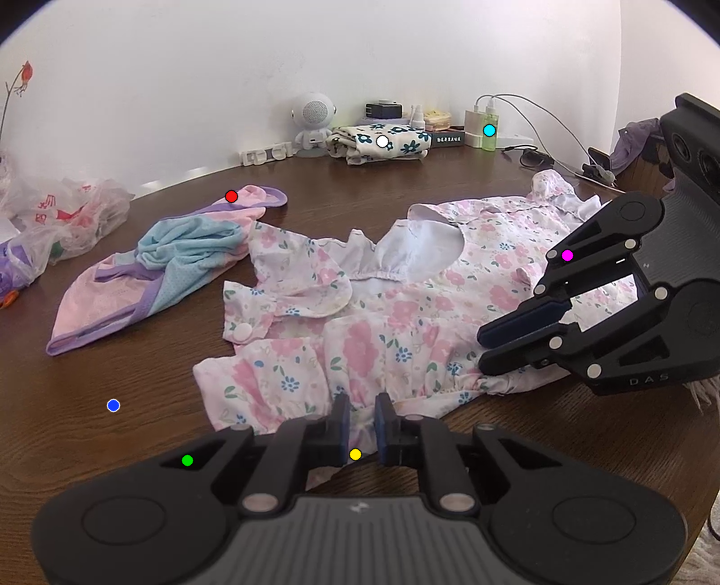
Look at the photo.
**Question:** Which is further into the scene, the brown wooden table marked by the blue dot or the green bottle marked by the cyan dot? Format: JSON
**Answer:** {"result": "green bottle"}

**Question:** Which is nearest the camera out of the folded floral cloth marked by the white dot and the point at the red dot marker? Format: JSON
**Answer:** {"result": "point at the red dot marker"}

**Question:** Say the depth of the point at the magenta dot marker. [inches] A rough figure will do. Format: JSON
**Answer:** {"result_in": 7}

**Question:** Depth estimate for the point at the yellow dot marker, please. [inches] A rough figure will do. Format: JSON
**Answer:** {"result_in": 6}

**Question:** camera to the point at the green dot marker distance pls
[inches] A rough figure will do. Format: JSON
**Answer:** {"result_in": 3}

